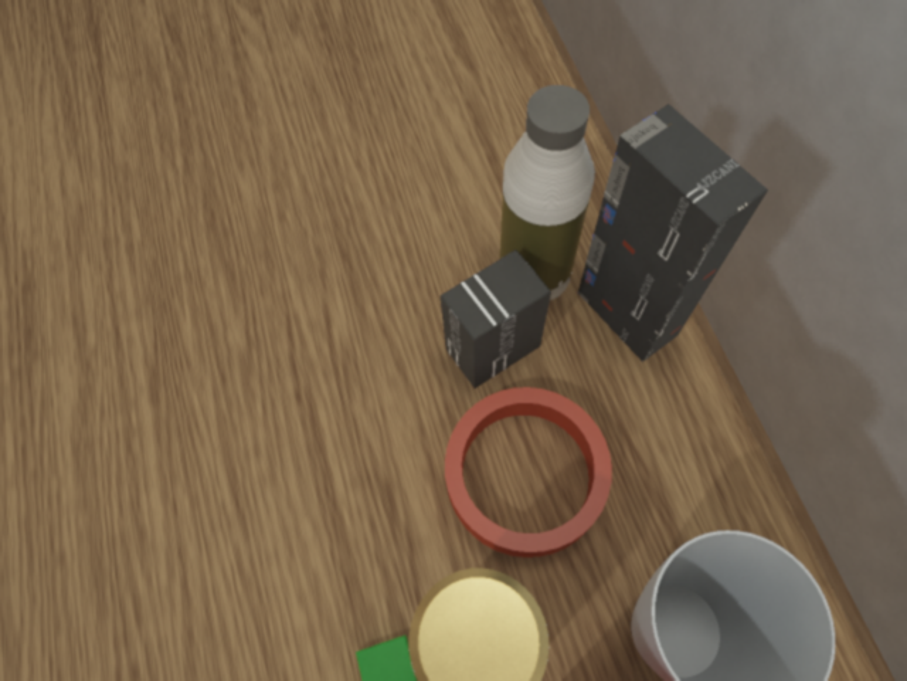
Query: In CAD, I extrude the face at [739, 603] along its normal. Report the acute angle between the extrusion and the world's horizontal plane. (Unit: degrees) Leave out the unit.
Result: 8
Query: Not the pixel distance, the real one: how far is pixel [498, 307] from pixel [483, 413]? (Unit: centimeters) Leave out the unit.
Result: 6.9
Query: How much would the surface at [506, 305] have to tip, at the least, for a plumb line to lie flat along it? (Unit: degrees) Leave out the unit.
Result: 90
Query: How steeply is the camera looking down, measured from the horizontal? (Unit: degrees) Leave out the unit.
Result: 66
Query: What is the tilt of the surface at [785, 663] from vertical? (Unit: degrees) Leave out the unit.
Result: 6
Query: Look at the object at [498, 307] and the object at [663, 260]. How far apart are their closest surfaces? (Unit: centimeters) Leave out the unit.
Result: 4.4
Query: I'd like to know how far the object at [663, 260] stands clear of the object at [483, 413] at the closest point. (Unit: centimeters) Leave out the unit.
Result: 5.9
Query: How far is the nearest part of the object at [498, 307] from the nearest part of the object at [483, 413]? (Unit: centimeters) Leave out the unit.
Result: 1.5
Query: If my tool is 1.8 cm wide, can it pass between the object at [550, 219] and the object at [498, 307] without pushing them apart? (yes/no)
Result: No
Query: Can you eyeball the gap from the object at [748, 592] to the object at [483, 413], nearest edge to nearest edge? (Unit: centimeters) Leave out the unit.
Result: 4.1
